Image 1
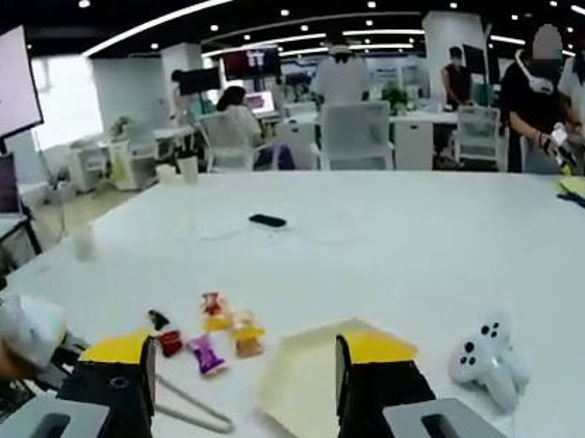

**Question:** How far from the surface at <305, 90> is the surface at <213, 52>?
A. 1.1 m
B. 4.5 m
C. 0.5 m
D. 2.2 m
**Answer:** D

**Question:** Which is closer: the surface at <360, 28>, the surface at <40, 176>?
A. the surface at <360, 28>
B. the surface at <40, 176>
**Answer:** B

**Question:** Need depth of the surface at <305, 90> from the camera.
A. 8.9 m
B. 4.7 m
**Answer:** B

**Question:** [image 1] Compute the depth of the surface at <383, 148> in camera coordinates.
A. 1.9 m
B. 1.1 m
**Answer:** A

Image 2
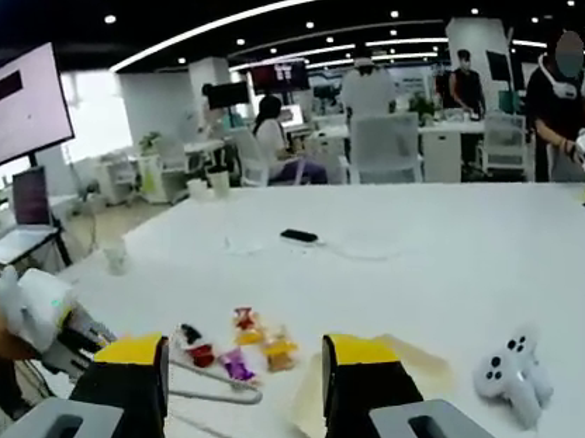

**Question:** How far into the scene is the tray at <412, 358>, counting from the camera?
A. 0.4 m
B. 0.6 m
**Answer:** A

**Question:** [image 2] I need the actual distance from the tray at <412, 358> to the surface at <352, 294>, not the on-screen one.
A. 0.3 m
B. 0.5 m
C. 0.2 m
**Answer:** C

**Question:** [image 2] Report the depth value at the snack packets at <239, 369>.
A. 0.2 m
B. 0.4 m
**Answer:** B

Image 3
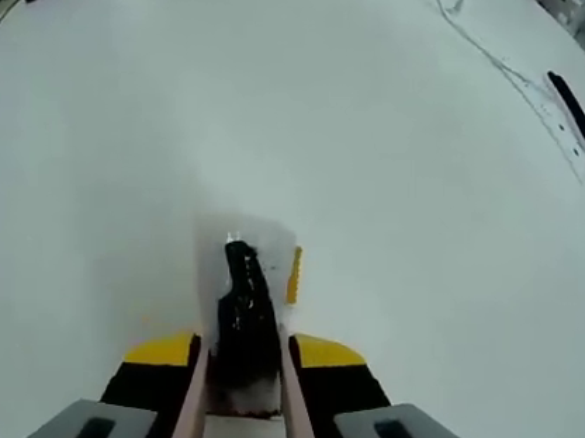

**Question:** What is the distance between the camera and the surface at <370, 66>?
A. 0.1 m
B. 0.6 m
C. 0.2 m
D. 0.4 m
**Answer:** C

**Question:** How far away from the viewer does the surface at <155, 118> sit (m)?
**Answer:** 0.2 m.

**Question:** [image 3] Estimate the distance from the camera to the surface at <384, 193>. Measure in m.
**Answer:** 0.2 m.

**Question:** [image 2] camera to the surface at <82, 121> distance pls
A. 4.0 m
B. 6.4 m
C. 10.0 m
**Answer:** A

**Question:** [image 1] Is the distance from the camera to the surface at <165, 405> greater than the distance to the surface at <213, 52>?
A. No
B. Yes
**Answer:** A

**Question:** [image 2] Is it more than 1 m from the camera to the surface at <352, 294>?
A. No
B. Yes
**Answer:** A

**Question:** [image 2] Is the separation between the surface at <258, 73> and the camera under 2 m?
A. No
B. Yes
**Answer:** A

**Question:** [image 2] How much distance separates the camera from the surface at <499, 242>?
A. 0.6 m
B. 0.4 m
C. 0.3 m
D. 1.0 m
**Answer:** A

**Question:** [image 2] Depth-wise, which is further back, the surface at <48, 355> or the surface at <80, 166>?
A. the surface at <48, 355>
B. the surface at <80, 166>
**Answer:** B

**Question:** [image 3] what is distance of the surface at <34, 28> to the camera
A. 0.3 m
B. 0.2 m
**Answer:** B

